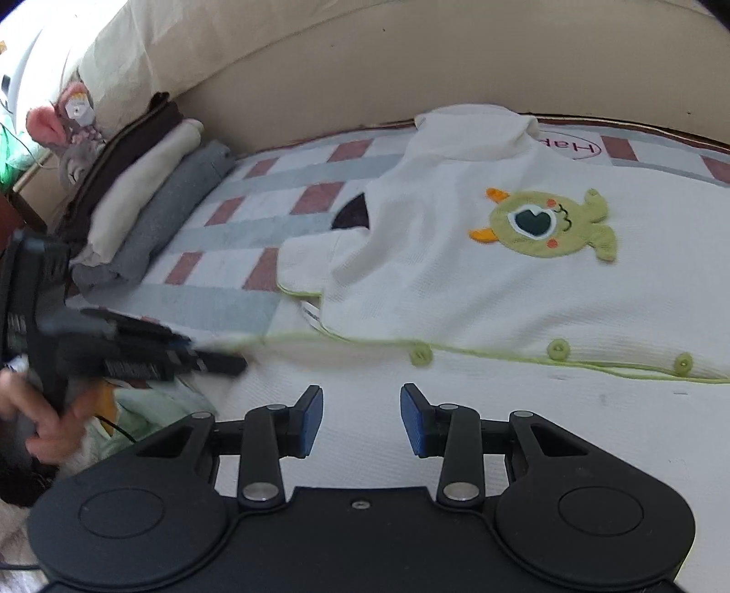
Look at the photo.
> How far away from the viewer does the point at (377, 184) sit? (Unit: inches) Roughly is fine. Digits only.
16
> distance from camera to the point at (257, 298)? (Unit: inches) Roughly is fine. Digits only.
15
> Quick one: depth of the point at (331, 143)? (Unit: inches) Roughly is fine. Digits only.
22
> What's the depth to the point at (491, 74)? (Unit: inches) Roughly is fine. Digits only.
16
